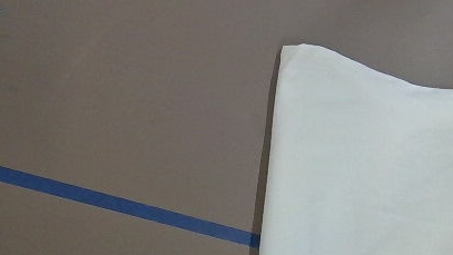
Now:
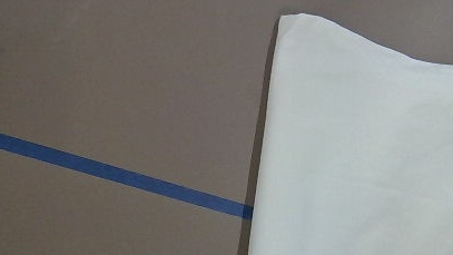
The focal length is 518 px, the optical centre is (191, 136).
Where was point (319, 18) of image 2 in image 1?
[321, 48]
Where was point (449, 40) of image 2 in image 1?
[448, 65]
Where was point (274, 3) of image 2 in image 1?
[276, 33]
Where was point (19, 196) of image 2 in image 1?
[32, 231]
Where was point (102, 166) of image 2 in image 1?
[113, 199]
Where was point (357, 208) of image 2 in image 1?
[362, 234]
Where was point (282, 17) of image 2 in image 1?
[284, 47]
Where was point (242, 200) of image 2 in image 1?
[249, 229]
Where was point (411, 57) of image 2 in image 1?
[411, 82]
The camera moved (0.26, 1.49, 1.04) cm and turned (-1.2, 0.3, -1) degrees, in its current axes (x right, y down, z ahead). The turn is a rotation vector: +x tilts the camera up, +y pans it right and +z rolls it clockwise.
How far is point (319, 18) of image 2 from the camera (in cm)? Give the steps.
In image 1: (321, 48)
Lens distortion: small
Without the rotation = (321, 48) rotated by (1.2, -0.3, 1) degrees = (320, 39)
Parallax in y = 39 − 18 = 21 px
Pixels from centre = 39 − 136 = -97 px
Depth = (focal length × move down − pixels from centre × move ahead) ÷ parallax = (518 × 1.49 − (-97) × 1.04) ÷ 21 = (771.82 − (-100.88)) ÷ 21 = 872.7 ÷ 21 = 41.6 cm
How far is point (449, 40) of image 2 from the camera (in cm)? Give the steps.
In image 1: (448, 65)
Lens distortion: small
Without the rotation = (448, 65) rotated by (1.2, -0.3, 1) degrees = (447, 59)
Parallax in y = 59 − 40 = 19 px
Pixels from centre = 59 − 136 = -77 px
Depth = (focal length × move down − pixels from centre × move ahead) ÷ parallax = (518 × 1.49 − (-77) × 1.04) ÷ 19 = (771.82 − (-80.08)) ÷ 19 = 851.9 ÷ 19 = 44.8 cm
